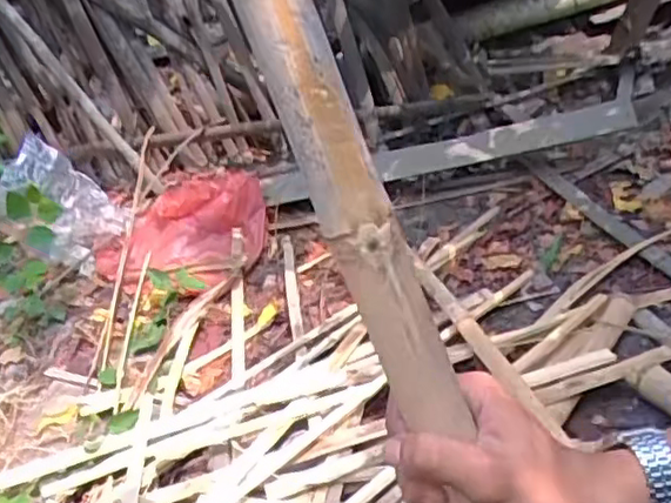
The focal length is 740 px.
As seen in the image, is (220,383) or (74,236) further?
(74,236)

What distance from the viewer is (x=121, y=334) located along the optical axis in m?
1.39

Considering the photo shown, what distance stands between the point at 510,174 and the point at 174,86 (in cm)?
79.6

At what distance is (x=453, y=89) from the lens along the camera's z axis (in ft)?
5.63

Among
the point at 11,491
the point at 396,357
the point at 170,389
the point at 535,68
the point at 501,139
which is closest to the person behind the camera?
the point at 396,357

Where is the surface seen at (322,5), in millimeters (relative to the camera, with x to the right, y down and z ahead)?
(-26, -498, 1501)

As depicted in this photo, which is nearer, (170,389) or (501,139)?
(170,389)

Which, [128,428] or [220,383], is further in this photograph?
[220,383]

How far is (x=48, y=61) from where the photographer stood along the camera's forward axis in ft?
5.27

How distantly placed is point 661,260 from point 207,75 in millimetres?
1018

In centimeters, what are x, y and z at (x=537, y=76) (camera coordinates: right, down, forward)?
(46.1, -39.8, 170.9)

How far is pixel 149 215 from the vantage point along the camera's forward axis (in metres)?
1.60

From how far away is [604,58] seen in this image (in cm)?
176.3

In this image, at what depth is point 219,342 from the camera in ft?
4.35

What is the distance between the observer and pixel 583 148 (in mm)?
1518

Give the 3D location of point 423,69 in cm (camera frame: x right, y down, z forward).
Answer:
(19.6, -40.5, 166.1)

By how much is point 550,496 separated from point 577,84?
150.4 centimetres

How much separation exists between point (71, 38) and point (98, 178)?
38.5cm

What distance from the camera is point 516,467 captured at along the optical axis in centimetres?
38.0

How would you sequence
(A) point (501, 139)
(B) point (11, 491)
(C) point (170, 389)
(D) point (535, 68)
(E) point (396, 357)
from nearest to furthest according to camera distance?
(E) point (396, 357) < (B) point (11, 491) < (C) point (170, 389) < (A) point (501, 139) < (D) point (535, 68)

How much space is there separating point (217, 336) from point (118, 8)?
0.75 meters

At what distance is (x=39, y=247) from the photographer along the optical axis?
152.8 centimetres

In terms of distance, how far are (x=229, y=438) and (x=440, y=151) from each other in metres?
0.77
